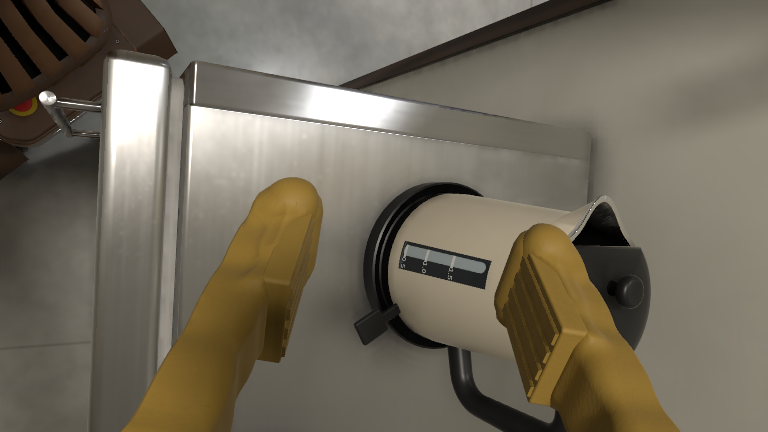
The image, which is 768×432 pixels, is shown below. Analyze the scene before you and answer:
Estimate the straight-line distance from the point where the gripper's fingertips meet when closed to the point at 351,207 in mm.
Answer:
376

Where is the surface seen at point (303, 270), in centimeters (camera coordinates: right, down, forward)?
(-1.8, 1.2, 11.5)

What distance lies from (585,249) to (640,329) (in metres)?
0.092

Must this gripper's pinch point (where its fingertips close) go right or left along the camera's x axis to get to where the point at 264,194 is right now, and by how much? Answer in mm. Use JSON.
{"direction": "left", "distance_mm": 36}

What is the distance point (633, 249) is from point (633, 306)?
5.4 centimetres

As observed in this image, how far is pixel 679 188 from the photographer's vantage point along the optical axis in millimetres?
580

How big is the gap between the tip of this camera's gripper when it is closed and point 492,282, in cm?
26.5

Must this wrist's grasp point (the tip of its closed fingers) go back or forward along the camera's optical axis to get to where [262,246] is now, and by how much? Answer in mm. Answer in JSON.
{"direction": "back", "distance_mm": 30}

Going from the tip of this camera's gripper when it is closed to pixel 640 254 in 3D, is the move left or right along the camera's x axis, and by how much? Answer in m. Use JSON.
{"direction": "right", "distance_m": 0.191}

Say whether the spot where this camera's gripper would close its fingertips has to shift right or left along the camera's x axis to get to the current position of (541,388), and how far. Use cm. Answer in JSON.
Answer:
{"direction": "right", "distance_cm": 2.6}

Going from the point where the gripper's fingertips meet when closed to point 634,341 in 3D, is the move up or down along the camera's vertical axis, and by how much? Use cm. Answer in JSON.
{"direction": "down", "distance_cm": 8.8}

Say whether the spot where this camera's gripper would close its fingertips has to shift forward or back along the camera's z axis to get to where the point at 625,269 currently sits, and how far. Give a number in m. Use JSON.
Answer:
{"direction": "forward", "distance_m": 0.242}

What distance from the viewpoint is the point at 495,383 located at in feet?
2.031

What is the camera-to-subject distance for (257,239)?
108mm

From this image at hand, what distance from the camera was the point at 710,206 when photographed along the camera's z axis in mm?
550

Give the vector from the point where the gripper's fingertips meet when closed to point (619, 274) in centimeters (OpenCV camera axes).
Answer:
(16.7, 3.4, 23.8)

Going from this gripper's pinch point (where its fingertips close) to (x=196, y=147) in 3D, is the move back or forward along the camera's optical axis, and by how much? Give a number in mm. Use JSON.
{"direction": "forward", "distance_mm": 297}

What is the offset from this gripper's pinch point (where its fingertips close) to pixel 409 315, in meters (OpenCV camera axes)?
(0.017, 0.086, 0.350)

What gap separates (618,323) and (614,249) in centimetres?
5.5

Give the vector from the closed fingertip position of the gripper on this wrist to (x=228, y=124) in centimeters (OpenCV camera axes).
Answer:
(-14.5, -9.0, 30.9)
